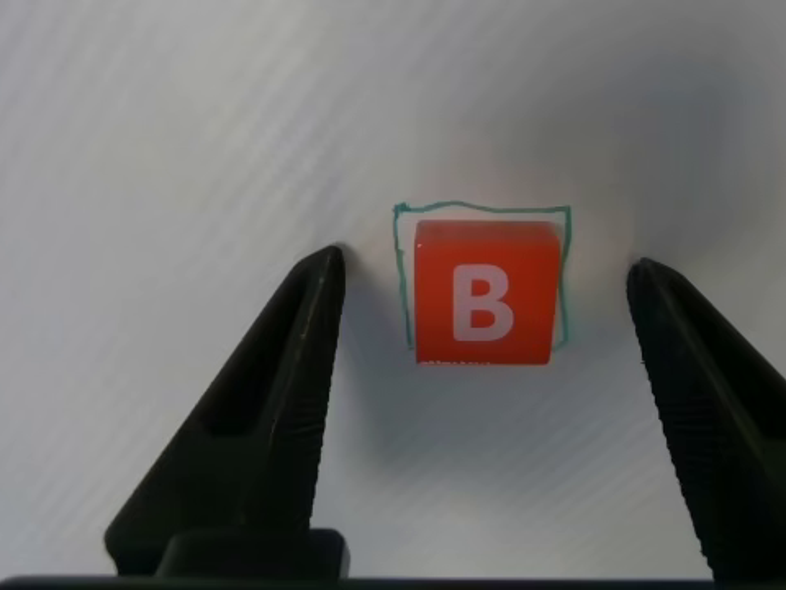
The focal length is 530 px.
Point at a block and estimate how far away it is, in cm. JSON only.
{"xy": [485, 261], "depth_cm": 10.9}
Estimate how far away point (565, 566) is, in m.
0.162
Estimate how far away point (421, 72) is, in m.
0.106
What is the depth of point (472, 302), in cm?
11.2
